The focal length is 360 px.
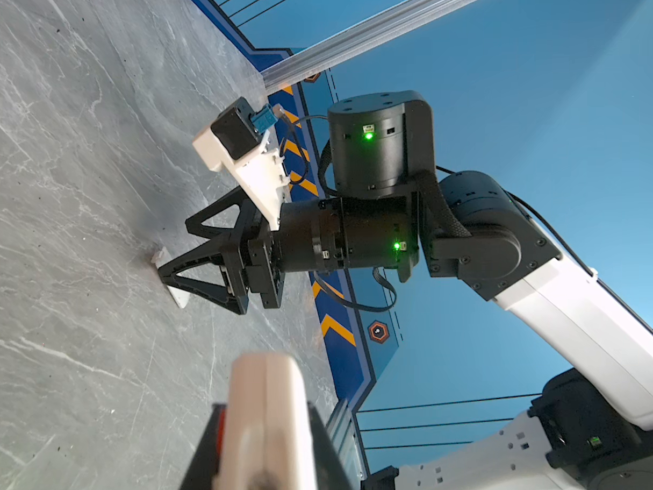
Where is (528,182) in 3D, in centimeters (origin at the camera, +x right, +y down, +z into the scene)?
(38.3, -11.9, 77.7)

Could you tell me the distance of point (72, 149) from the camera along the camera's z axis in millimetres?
258

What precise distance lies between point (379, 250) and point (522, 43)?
70.0 centimetres

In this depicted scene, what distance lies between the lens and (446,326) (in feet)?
2.683

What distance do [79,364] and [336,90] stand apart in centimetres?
77.9

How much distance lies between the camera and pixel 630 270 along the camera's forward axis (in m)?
0.746

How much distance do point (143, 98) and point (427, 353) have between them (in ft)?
2.344

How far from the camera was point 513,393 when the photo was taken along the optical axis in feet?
2.606

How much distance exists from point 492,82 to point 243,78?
1.667 feet

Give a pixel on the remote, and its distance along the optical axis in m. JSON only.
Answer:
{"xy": [265, 432], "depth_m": 0.063}

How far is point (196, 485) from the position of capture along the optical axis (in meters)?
0.068

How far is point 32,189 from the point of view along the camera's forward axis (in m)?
0.219

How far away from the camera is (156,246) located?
13.15 inches

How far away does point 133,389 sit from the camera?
274 mm

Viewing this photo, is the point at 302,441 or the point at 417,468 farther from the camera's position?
the point at 417,468

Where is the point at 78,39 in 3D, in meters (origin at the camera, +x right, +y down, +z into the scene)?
(-0.226, -0.176, 0.286)

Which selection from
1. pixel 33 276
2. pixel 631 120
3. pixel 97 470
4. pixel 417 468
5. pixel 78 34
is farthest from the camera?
pixel 631 120

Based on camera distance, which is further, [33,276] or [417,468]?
[417,468]
